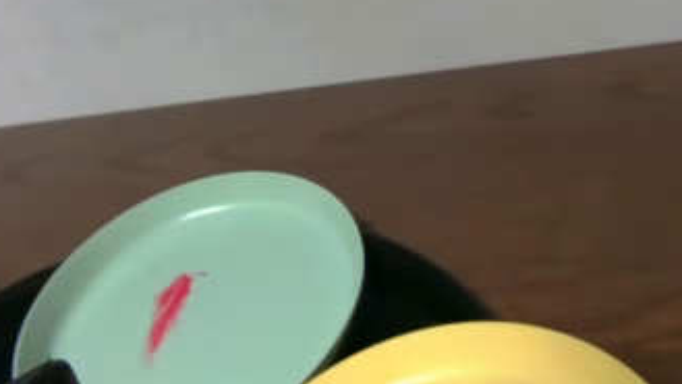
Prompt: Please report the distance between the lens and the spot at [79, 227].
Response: 50 centimetres

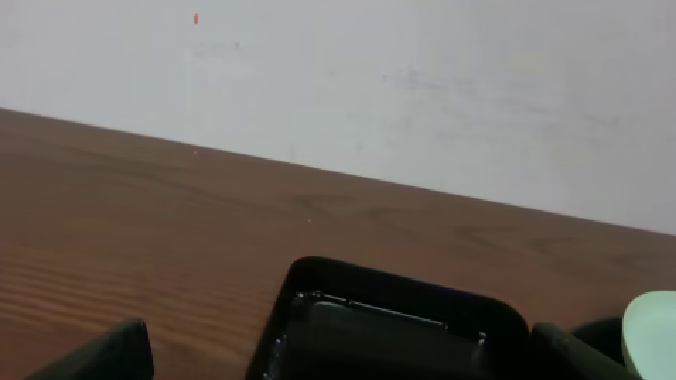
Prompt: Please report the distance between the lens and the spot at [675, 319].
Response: 42 centimetres

